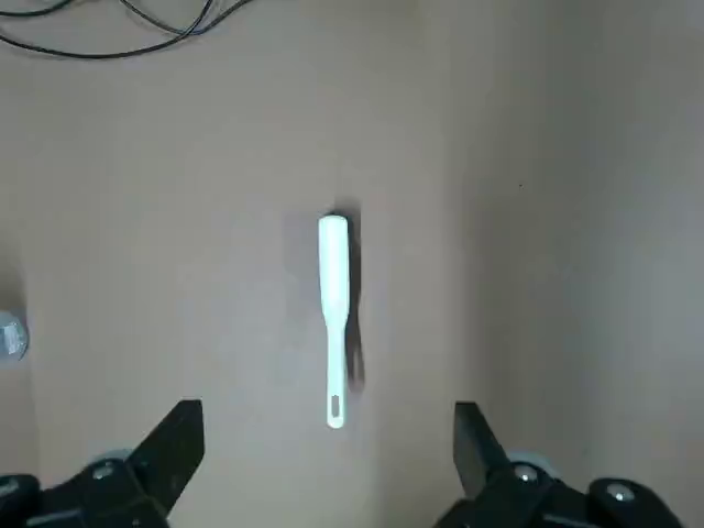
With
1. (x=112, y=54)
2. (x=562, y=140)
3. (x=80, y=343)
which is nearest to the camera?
(x=562, y=140)

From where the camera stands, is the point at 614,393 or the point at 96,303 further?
the point at 96,303

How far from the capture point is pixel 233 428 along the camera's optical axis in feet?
2.14

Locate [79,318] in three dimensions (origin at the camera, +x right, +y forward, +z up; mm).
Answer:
(-425, 656, -75)

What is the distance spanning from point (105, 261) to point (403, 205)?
45.6 centimetres

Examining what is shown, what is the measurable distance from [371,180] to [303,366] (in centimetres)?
28.9

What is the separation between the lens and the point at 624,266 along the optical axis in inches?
23.05

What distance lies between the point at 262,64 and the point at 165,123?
0.17 meters

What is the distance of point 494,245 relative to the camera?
0.60m

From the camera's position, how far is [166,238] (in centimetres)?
63.3

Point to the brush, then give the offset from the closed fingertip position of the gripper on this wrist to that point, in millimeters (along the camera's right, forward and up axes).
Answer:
(333, 319), offset (-18, 409, -15)

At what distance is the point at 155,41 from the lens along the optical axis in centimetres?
60.8

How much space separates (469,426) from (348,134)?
53.3 centimetres

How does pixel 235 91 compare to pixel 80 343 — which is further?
pixel 80 343

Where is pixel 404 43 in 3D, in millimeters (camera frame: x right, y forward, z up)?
(69, 582, 311)

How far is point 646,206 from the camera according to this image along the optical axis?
57.6 centimetres

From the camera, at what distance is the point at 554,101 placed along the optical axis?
0.57 m

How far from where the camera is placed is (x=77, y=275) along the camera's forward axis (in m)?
0.65
